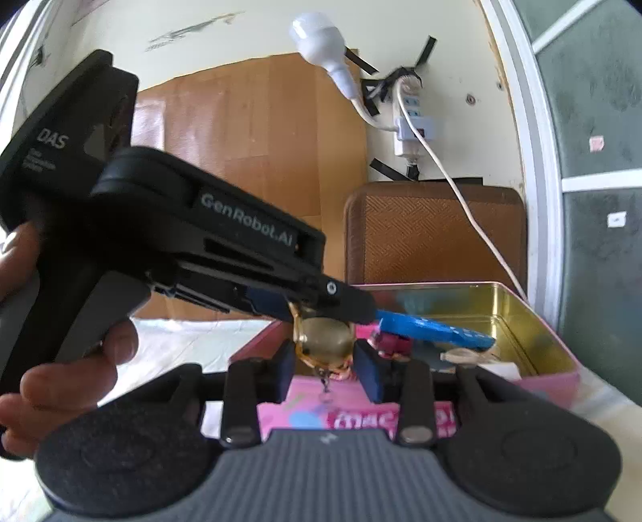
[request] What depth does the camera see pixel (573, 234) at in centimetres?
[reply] 38 centimeters.
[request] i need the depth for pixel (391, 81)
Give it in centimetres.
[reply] 45 centimeters.
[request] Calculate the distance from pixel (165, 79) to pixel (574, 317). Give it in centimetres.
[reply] 97 centimeters.
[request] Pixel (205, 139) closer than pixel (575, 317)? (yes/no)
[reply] No.
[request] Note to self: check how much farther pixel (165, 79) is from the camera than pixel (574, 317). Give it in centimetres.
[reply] 12 centimeters.
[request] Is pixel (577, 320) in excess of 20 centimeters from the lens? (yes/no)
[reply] Yes.
